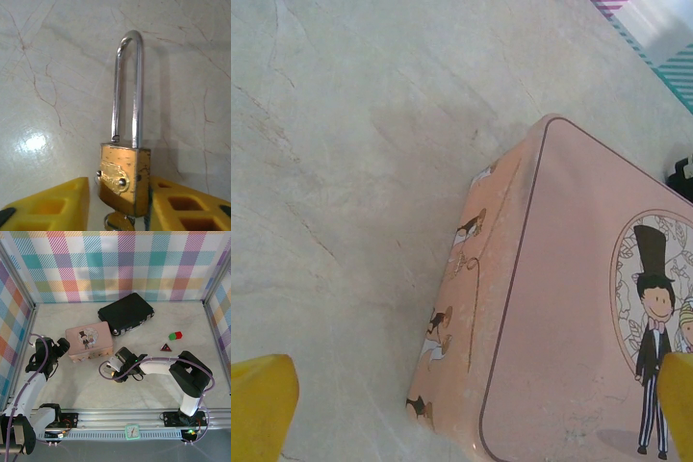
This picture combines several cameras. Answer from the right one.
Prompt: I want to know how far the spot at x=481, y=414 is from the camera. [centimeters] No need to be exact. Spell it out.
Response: Fifteen centimetres.

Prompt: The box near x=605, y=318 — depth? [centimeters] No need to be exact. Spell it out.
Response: Nineteen centimetres.

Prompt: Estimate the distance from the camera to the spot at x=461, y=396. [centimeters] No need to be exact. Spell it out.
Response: Sixteen centimetres.

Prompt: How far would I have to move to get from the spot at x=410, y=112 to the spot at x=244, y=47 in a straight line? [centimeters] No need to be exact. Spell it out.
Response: Ten centimetres.

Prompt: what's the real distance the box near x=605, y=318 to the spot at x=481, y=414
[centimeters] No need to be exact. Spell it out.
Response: Eight centimetres.

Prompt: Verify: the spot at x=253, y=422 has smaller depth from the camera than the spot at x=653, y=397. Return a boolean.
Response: True

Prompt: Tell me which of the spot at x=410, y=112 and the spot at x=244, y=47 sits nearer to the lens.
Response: The spot at x=244, y=47.

